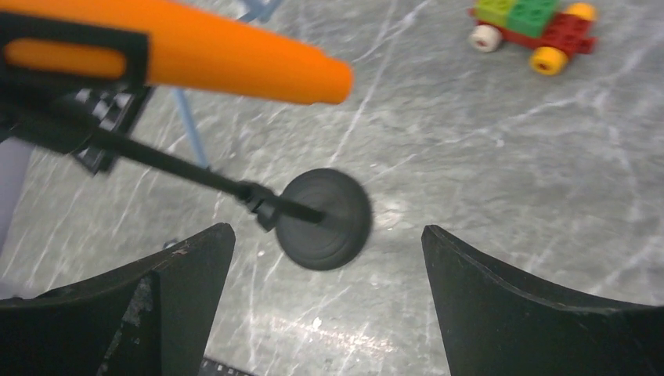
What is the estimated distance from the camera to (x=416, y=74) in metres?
0.379

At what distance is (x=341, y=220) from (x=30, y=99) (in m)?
0.270

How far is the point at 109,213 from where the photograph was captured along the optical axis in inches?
21.23

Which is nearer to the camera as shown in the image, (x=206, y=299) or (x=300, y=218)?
(x=206, y=299)

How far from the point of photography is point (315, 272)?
0.379 metres

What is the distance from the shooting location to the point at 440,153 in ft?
1.153

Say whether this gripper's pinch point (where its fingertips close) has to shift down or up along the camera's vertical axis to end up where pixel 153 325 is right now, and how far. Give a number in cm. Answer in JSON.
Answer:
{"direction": "down", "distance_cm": 1.7}

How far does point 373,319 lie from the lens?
344mm

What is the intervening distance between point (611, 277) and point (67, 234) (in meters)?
0.746

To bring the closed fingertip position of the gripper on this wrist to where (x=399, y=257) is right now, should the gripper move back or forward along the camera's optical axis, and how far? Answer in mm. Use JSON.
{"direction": "forward", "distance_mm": 197}

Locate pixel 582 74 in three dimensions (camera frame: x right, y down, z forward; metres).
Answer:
(0.228, -0.104, 0.314)

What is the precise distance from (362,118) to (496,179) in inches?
6.27

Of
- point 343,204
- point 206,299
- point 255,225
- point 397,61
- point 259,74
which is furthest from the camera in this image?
point 255,225

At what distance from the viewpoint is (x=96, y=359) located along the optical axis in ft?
0.220

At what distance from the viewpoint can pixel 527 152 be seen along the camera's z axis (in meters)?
0.319

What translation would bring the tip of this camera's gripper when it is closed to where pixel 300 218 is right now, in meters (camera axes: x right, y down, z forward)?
(-0.030, 0.011, 0.169)

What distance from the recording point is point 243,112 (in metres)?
0.469

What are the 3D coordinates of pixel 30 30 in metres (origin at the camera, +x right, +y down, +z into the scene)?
(-0.095, -0.048, 0.104)

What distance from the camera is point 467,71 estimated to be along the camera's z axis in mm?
357

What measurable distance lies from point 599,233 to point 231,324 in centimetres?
39.3

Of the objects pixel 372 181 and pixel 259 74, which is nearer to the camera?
pixel 259 74

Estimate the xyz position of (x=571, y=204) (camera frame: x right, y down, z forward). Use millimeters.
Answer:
(206, 15, 297)

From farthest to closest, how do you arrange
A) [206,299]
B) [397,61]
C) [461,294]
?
[397,61] > [206,299] > [461,294]

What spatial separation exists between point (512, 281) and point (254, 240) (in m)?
0.370

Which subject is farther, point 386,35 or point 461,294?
point 386,35

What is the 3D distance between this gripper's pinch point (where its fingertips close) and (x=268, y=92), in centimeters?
6.8

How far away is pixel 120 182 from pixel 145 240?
119 millimetres
